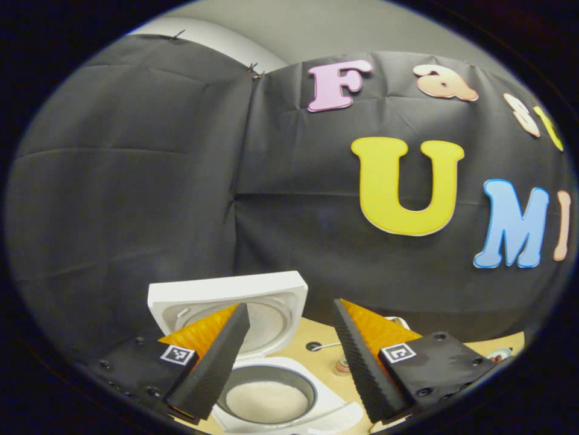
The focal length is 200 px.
Point (x=285, y=292) sits 27.9 cm from the camera.
Point (x=179, y=309) sits 19.9 cm from the camera.
Seen from the camera, point (x=167, y=118) lies at a depth of 52.4 cm.
Relative to the camera, point (x=271, y=255) sits at a depth of 80.2 cm.
The vector from point (x=179, y=309) to point (x=271, y=255) has a length of 60.8 cm.
